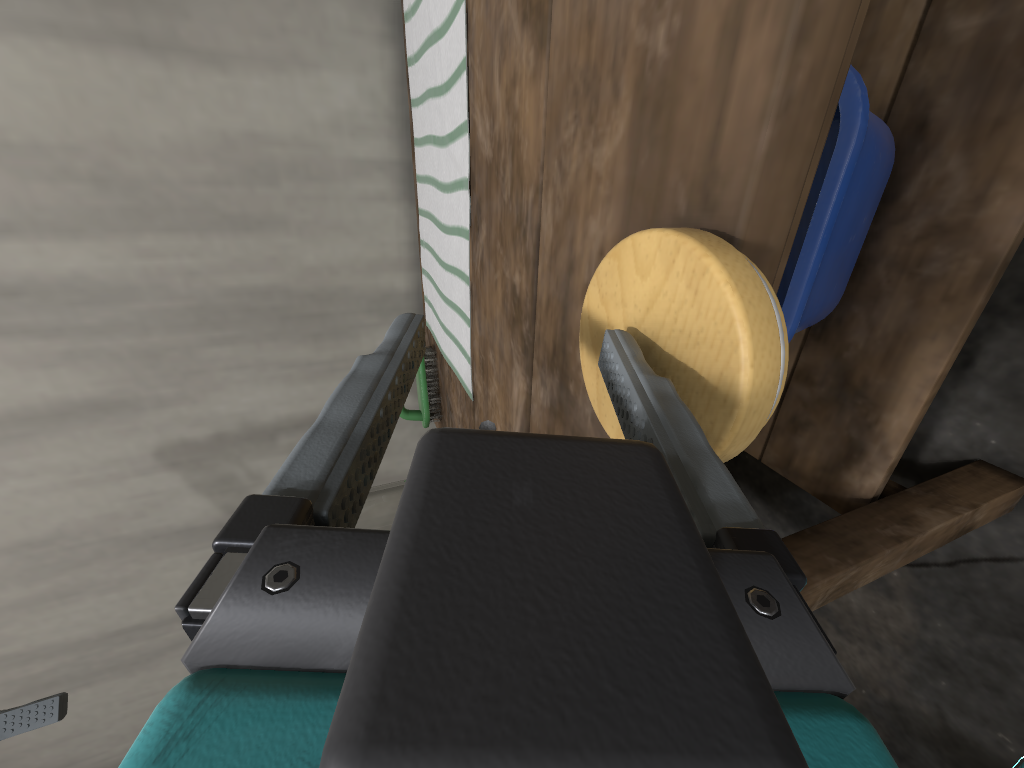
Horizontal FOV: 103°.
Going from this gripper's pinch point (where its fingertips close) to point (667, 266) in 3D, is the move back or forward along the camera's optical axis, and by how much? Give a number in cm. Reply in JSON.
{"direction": "back", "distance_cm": 2.1}

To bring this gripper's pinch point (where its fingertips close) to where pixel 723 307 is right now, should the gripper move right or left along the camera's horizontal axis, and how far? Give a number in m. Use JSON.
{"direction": "right", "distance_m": 0.066}

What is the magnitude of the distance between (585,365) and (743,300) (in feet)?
0.305

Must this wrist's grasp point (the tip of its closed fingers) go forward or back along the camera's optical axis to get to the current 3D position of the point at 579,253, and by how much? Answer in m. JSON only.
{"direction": "forward", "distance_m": 0.079}

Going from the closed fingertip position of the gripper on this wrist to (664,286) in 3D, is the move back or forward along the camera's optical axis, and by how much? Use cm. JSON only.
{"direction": "back", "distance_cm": 1.8}

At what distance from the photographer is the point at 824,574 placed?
1.435 feet

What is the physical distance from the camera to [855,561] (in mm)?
454

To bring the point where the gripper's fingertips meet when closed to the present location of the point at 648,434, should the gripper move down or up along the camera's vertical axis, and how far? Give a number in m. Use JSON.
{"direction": "down", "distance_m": 0.032}

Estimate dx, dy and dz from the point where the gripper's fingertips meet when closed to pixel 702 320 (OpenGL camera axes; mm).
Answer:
(63, 3, 32)

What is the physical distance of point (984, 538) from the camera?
65.0 centimetres

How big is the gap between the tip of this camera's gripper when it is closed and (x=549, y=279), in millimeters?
134

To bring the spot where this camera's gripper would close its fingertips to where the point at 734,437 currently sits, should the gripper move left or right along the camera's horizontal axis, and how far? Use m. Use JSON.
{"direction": "right", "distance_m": 0.073}

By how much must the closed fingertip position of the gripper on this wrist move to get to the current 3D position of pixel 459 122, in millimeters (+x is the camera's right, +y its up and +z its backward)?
(-55, 253, -251)

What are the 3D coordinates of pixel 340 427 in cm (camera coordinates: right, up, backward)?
(-4.1, -1.0, -9.7)

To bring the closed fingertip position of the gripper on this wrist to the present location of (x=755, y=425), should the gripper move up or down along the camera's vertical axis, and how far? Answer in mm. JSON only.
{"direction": "down", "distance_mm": 32}

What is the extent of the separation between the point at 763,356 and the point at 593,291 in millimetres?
86

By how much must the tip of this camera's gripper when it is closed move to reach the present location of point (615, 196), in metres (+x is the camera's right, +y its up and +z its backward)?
(0.052, 0.078, -0.039)

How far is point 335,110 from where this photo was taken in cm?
62.8

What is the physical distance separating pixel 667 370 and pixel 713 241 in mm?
47

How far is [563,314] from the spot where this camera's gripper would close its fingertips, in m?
0.117
